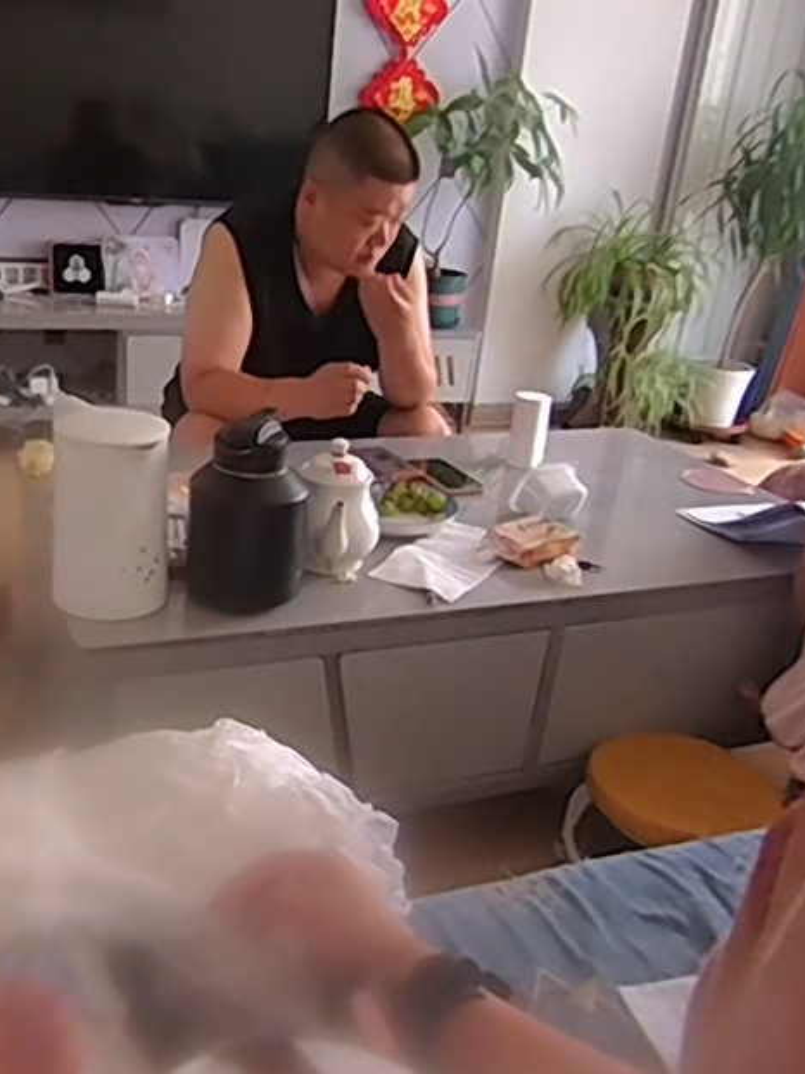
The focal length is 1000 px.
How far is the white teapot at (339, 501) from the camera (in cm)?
134.1
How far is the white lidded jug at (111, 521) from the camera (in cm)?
123.6
